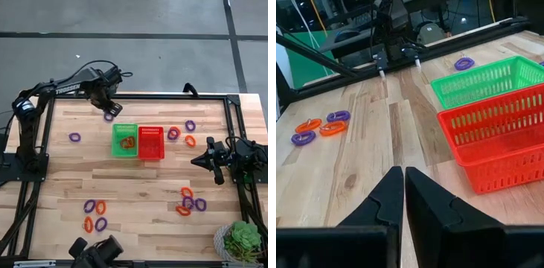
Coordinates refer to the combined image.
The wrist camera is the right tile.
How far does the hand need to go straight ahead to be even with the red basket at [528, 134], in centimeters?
20.4

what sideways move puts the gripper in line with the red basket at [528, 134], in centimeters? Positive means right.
+18.6

